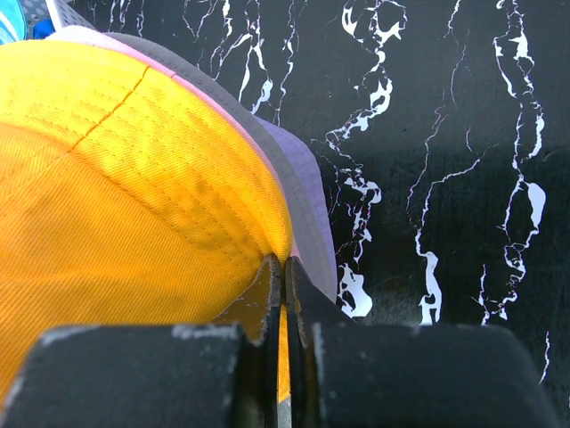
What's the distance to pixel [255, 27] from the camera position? 12.9 inches.
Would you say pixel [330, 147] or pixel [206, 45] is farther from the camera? Pixel [206, 45].
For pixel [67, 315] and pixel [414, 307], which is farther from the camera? Pixel [414, 307].
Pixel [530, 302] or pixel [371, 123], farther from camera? Pixel [371, 123].
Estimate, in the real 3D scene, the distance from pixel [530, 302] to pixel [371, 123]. 6.2 inches.
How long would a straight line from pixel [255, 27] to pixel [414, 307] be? 11.1 inches.
